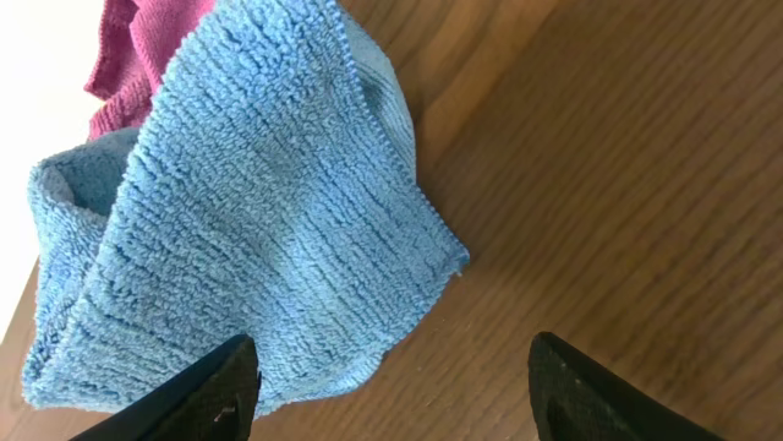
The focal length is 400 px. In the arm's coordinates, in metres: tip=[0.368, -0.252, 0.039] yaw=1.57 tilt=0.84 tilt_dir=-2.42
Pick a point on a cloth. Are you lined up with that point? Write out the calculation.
Cloth: at (246, 222)
Spot straight below the gripper: (475, 341)
Offset right in the picture ≈ -0.051 m
Offset up in the picture ≈ 0.039 m
Picture right, in the arm's axes = (cos(yaw), sin(yaw)) = (cos(1.57), sin(1.57)) = (0.001, 1.000)
Picture up, in the arm's axes = (-sin(yaw), cos(yaw)) = (-1.000, 0.001)
Move = offset right × picture right + offset up × picture up = -0.051 × (0.001, 1.000) + 0.039 × (-1.000, 0.001) = (-0.039, -0.051) m
New position = tip + move = (0.368, -0.252) + (-0.039, -0.051) = (0.329, -0.303) m
Length of the move = √((-0.039)² + (-0.051)²) = 0.064 m
Lined up (within 0.02 m)? 0.064 ≥ 0.02, so no
